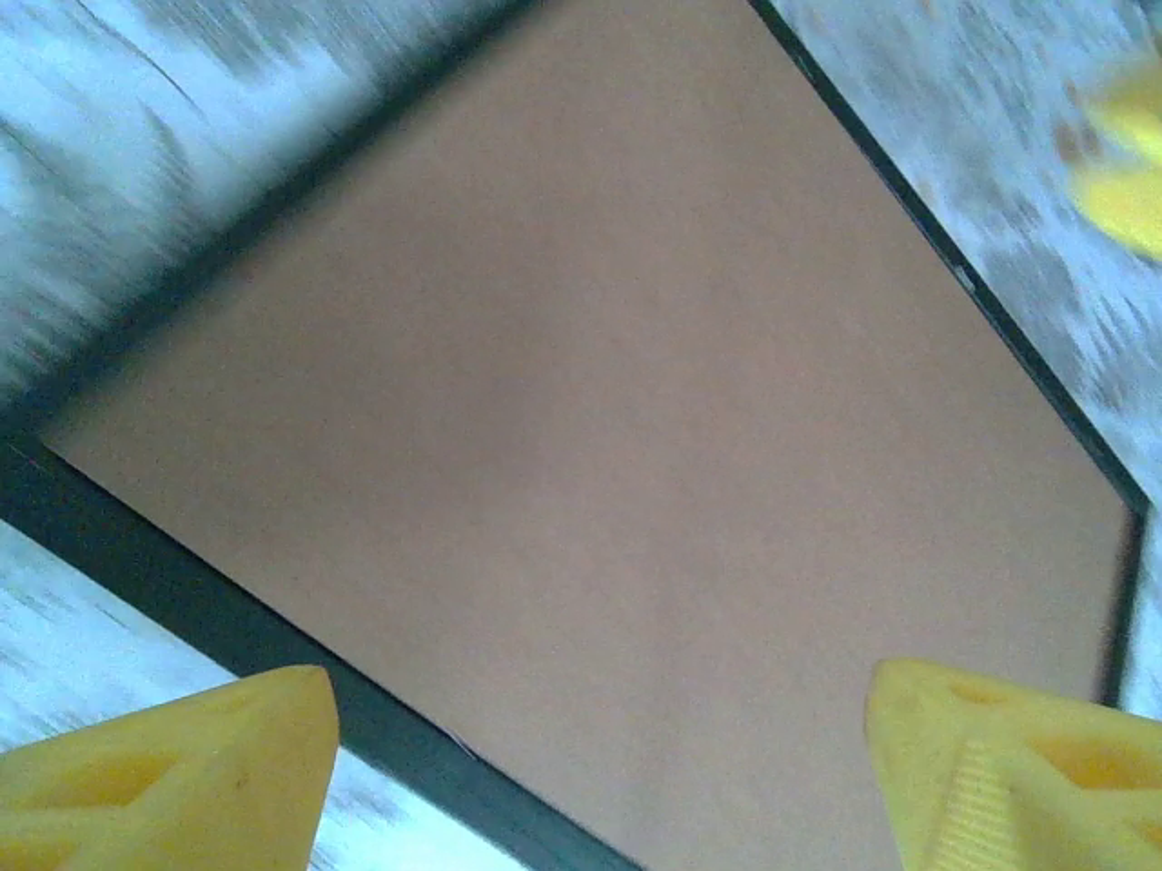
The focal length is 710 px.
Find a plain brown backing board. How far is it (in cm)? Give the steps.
Location: (607, 421)
Endpoints: (351, 170), (864, 758)
Size in pixels = sqrt((864 - 351)**2 + (758 - 170)**2) = 780 px
True size ~ 28.3 cm
Distance from the camera = focal length * true size / size in pixels = 710 * 28.3 / 780 = 25.8 cm
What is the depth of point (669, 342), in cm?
26.5
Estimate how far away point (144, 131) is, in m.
0.186
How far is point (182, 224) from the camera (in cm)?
18.6
